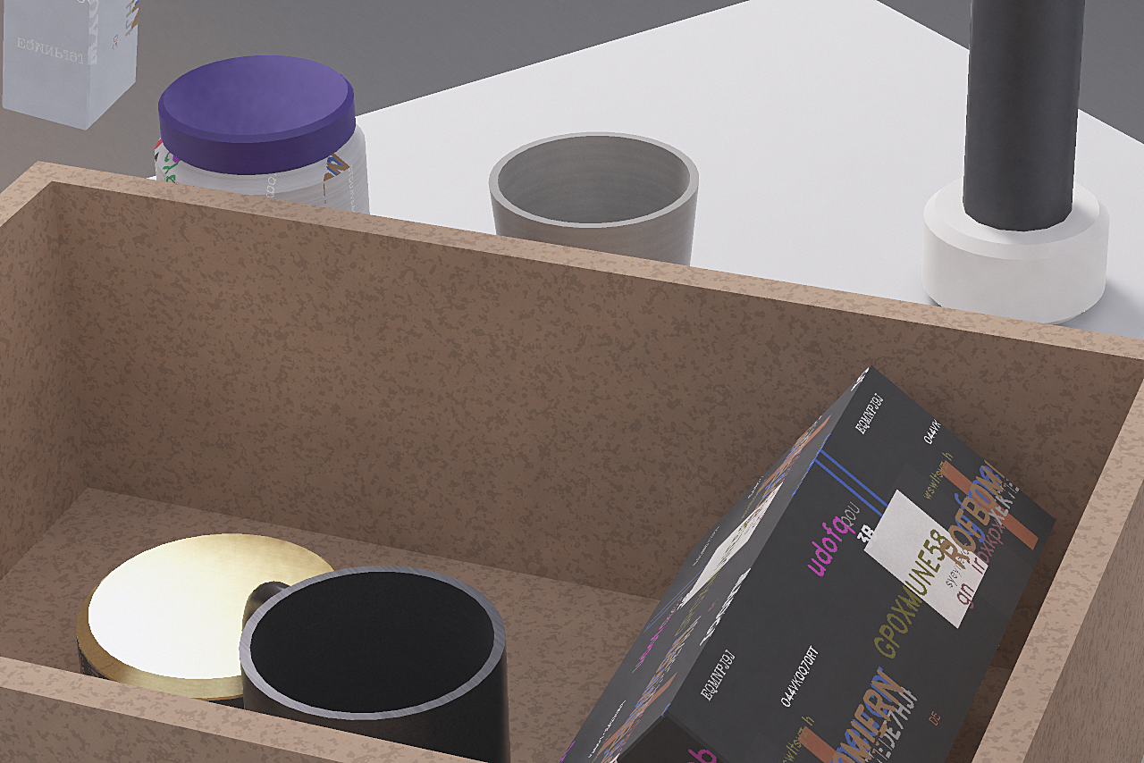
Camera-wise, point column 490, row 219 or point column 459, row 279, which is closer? Point column 459, row 279
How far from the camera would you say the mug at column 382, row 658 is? 90.5 cm
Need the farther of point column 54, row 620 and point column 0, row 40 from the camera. Point column 0, row 40
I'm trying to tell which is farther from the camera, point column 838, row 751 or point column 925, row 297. Point column 925, row 297
